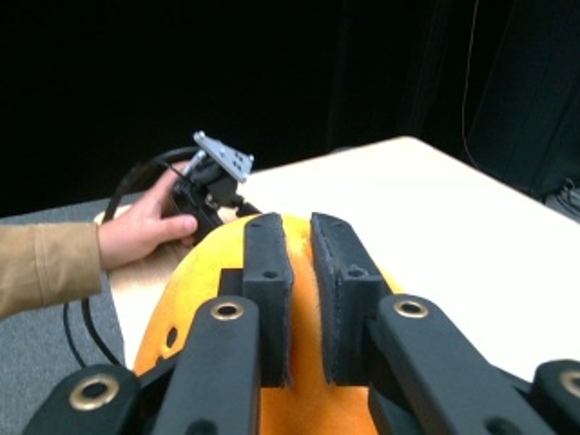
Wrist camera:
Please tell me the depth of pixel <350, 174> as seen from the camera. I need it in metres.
0.65
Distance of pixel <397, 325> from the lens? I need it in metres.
0.07
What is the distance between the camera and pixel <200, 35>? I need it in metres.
1.22
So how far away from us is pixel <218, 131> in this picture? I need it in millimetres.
1428
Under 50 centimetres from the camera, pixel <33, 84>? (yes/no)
No
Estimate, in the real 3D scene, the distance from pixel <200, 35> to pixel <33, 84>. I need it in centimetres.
52
